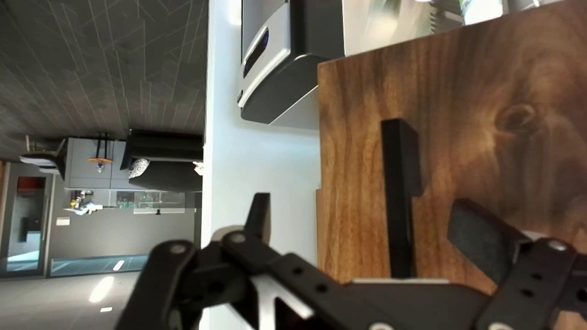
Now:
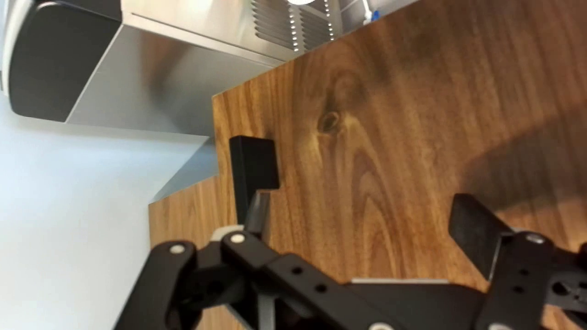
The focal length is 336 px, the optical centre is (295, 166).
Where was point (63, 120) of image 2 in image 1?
[268, 123]
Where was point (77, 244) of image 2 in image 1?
hidden
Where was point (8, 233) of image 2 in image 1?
[226, 202]
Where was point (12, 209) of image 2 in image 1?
[228, 185]
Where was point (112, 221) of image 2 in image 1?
[289, 200]
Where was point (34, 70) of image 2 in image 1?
[271, 93]
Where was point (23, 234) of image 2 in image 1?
[234, 204]
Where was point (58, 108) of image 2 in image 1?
[269, 116]
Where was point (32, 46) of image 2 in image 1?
[278, 79]
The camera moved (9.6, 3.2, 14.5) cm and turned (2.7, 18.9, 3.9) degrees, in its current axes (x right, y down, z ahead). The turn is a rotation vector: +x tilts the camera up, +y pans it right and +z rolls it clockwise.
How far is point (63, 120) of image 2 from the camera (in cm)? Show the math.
Same point in image 1: (268, 123)
Lens distortion: small
Corrected for the turn = (268, 123) rotated by (-2.7, -18.9, -3.9) degrees = (147, 142)
Disparity in x = 147 - 63 = 84 px
Pixels from centre = 147 - 295 = -148 px
Depth = (focal length · move right - pixels from centre · move ahead) / disparity = (336 · 9.6 - (-148) · 14.5) / 84 = (3225.6 - (-2146)) / 84 = 5371.6 / 84 = 63.9 cm
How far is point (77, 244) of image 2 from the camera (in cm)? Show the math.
Same point in image 1: hidden, so can't triangulate
Estimated depth ≈ 72.6 cm
